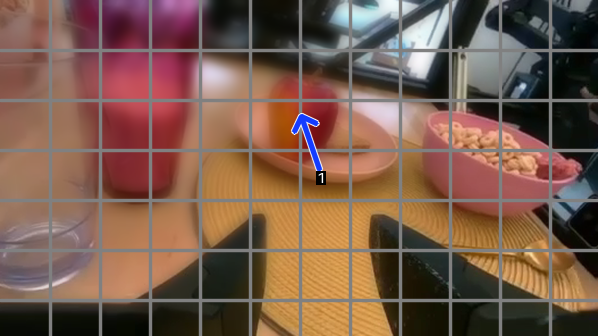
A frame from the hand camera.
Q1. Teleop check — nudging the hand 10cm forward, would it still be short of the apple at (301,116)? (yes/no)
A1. yes

